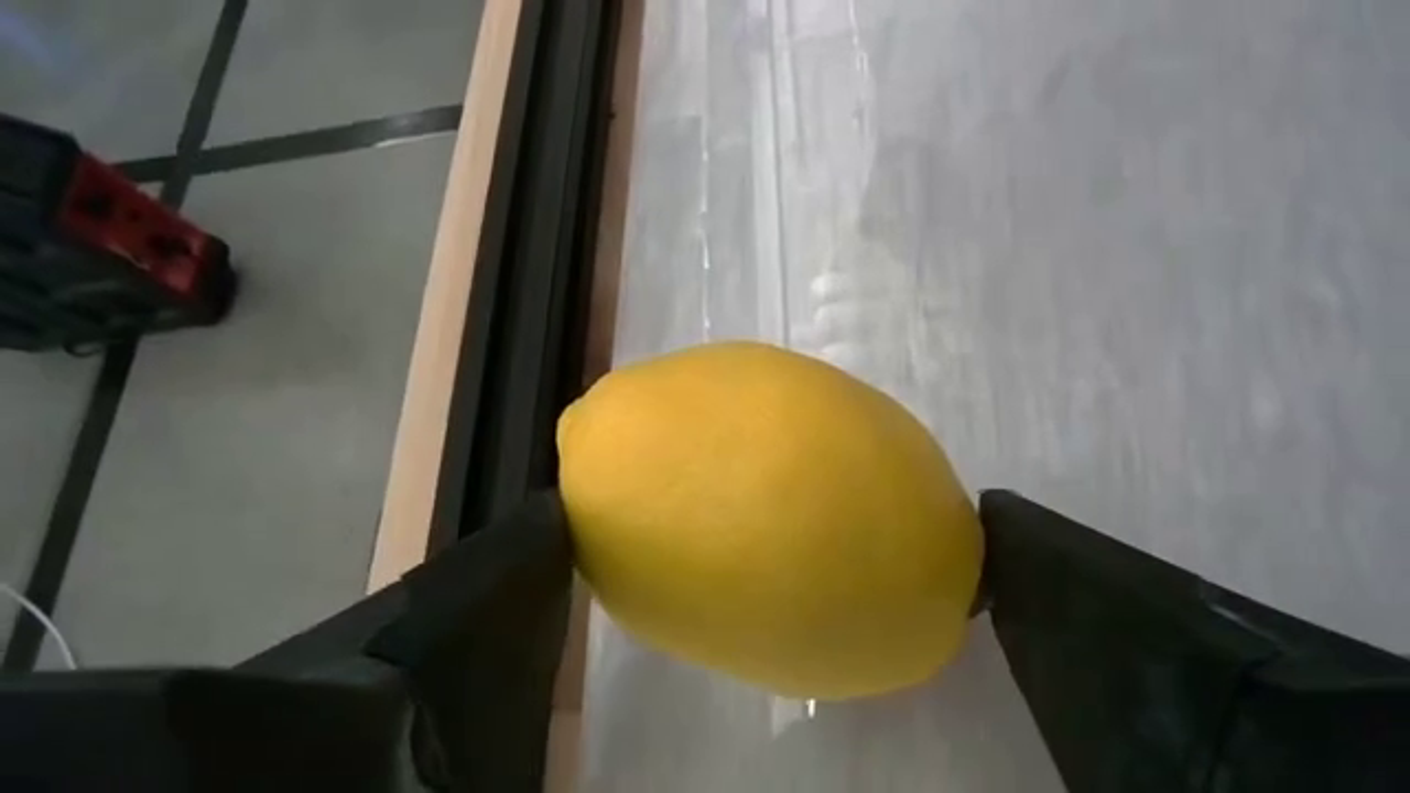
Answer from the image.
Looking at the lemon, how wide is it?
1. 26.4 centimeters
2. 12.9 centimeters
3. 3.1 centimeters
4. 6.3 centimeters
4. 6.3 centimeters

